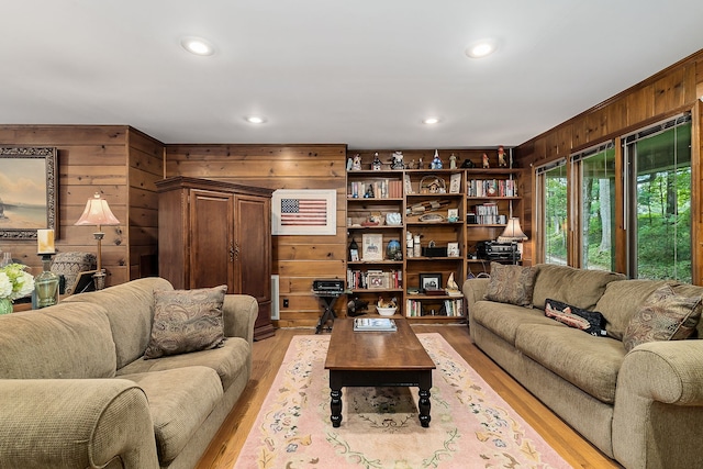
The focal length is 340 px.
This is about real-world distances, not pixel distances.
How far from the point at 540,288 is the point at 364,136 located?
2.52 m

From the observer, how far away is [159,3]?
5.61ft

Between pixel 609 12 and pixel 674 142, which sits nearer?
pixel 609 12

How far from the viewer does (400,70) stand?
7.99ft

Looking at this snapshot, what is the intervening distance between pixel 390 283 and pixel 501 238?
150cm

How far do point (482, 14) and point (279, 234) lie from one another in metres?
3.27

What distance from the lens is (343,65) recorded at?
2344 mm

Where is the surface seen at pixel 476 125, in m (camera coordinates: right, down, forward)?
(1.36, -1.18, 3.67)

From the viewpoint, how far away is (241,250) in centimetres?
382

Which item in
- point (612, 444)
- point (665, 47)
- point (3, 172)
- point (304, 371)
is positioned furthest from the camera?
point (3, 172)

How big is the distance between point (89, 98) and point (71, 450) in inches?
119

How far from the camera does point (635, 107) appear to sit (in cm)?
276

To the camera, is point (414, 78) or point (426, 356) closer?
point (426, 356)

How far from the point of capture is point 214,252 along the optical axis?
364 centimetres

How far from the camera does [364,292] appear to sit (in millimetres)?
4578

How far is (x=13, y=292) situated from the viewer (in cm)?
173

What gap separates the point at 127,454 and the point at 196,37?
2.10 meters

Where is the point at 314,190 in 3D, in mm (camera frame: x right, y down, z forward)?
(-476, -569, 4367)

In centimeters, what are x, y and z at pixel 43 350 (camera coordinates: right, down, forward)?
(-128, 48, 140)

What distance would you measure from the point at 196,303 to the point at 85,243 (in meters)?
2.30

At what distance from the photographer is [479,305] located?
3.42 m

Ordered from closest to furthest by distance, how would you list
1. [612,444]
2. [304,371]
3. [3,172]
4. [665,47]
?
[612,444] → [665,47] → [304,371] → [3,172]

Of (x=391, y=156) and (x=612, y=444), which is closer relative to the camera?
(x=612, y=444)
